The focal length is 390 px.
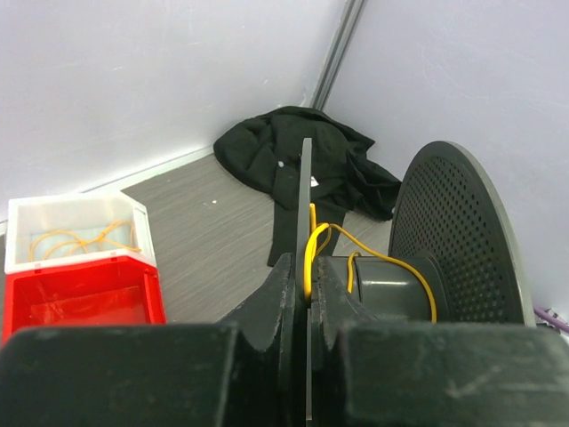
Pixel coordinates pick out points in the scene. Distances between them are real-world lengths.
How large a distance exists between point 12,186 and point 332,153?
0.578 metres

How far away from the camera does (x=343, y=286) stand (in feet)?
0.340

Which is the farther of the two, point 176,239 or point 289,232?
point 289,232

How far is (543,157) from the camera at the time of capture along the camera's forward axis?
0.675m

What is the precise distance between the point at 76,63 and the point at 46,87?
5.1 cm

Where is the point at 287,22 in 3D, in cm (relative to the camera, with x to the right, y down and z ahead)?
(0.7, -37.1, 74.7)

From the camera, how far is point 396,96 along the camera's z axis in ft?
2.792

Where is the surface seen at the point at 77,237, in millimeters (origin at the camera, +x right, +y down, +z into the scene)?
(-328, 39, 631)

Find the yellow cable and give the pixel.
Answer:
[376,256]

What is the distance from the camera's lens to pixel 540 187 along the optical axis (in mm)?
698

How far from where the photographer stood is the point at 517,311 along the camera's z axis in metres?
0.105

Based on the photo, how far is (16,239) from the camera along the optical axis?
535 mm

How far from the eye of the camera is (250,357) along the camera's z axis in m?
0.041

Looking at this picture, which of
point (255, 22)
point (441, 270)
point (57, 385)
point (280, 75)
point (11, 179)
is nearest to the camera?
point (57, 385)

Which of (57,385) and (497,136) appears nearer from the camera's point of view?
(57,385)

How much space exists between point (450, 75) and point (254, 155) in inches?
16.69

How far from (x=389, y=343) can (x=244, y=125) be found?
0.822 m

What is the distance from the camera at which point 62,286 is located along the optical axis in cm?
54.2
